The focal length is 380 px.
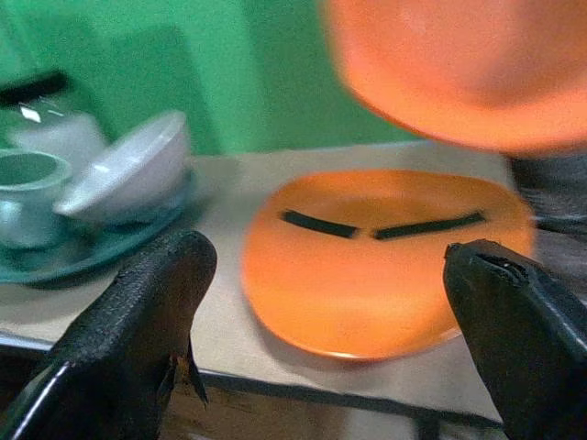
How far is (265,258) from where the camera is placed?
293mm

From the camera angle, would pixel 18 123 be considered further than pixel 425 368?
Yes

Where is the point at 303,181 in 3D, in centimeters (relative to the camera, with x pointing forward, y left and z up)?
(36.5, -0.6, 3.6)

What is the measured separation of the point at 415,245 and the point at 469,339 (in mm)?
202

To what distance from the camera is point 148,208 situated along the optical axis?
355mm

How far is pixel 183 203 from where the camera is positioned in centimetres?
38.3

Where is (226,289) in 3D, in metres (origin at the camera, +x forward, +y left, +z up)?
(0.291, 0.055, -0.055)

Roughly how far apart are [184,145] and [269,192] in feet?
0.33

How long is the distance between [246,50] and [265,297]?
31.0 centimetres

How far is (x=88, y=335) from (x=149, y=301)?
11 mm

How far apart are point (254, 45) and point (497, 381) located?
43.2 cm

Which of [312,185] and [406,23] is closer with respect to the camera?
[406,23]

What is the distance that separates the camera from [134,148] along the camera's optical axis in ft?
1.39

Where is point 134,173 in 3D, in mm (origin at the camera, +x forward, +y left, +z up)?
(313, 136, 38)

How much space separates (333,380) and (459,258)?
15.0 cm

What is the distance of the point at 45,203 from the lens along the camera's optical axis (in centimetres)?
35.9

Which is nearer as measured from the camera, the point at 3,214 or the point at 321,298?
the point at 321,298

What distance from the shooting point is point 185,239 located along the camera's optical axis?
0.09m

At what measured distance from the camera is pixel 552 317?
0.203 feet

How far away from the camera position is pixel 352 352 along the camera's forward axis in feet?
0.69

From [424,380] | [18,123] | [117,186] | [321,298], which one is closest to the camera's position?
[424,380]

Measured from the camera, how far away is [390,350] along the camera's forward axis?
210 millimetres

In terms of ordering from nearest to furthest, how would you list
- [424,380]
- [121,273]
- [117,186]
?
[121,273] < [424,380] < [117,186]
